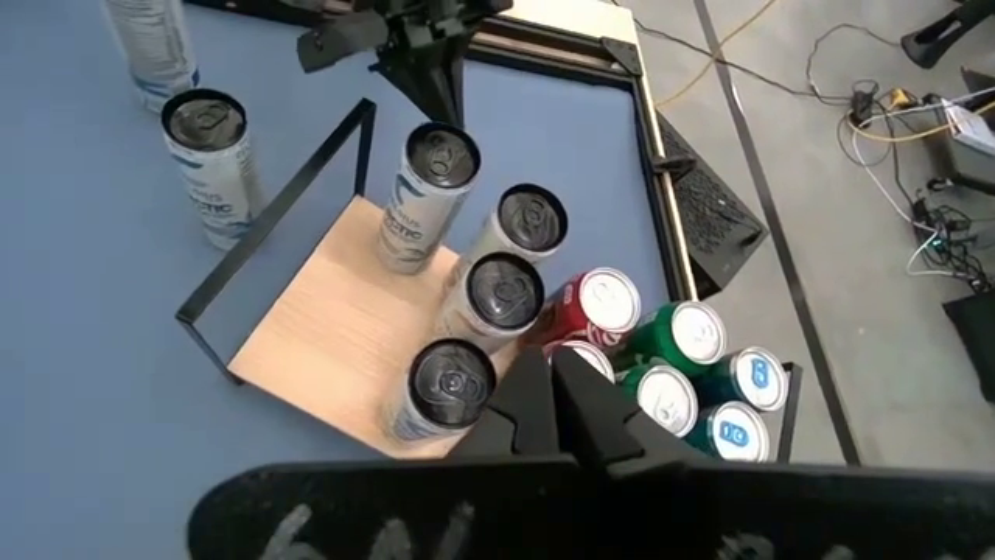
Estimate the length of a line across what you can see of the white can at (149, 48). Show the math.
Actual size: about 5.5 cm
Edges: (127, 58), (187, 33)
Apparent size = sqrt((187 - 127)^2 + (58 - 33)^2) = 65 px
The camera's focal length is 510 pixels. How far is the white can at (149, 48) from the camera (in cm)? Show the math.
Distance from the camera = focal length * actual size / apparent size = 510 * 5.5 / 65 = 43.2 cm
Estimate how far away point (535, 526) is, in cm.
3.8
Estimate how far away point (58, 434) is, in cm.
37.3
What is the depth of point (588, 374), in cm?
8.9
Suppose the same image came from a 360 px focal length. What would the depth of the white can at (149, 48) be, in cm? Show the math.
Distance from the camera = focal length * actual size / apparent size = 360 * 5.5 / 65 = 30.5 cm
